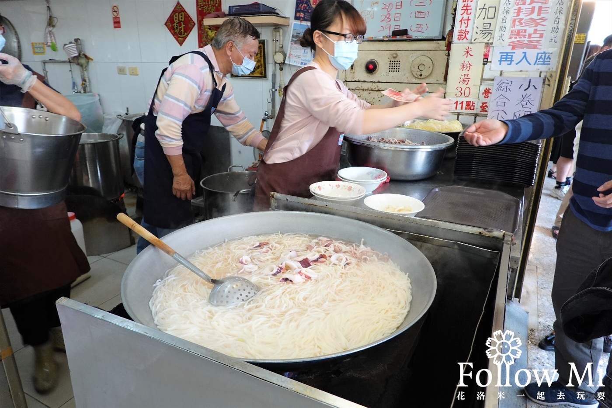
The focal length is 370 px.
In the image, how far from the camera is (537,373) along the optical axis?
2.57 meters

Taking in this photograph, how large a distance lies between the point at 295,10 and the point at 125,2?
261 cm

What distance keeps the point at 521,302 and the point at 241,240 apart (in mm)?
2986

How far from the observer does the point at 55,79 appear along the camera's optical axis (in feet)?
20.7

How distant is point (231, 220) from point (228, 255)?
16cm

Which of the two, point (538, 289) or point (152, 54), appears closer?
point (538, 289)

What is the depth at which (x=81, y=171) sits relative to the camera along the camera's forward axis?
13.8ft

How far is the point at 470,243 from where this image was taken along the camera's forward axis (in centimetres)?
140

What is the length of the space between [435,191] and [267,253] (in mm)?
1181

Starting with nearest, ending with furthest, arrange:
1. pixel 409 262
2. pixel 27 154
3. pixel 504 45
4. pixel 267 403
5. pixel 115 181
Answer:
pixel 267 403, pixel 409 262, pixel 27 154, pixel 504 45, pixel 115 181

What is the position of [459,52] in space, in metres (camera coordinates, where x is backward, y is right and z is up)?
(-3.51, 1.45, 1.43)

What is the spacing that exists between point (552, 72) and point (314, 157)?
2.41 metres

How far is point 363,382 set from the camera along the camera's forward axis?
3.37ft

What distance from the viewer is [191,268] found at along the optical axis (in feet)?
4.06

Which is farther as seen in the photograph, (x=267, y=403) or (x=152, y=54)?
(x=152, y=54)

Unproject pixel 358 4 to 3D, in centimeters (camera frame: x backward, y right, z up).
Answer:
(-384, 54, 206)

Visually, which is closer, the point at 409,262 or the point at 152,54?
the point at 409,262

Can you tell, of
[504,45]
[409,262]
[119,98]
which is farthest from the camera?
[119,98]

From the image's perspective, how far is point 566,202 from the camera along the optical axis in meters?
4.55

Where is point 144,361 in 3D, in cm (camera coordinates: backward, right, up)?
(-86, -37, -37)

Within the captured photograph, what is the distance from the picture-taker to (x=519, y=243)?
1.50m

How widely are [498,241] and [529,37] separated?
9.02 ft

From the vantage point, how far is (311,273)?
4.58 ft
